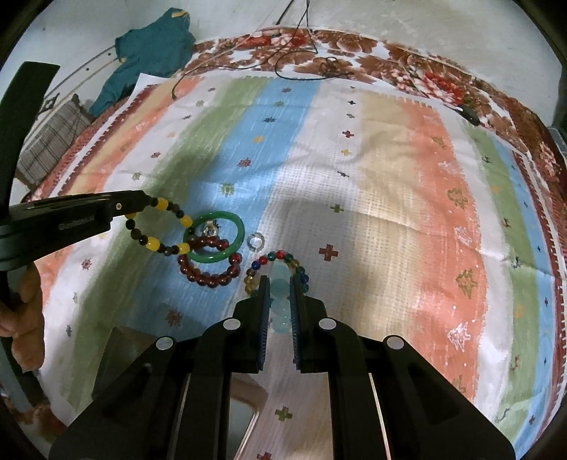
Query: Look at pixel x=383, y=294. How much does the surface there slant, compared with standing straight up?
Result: about 90°
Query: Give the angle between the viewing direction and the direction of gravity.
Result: about 29°
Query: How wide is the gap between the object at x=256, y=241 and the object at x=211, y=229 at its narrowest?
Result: about 4 centimeters
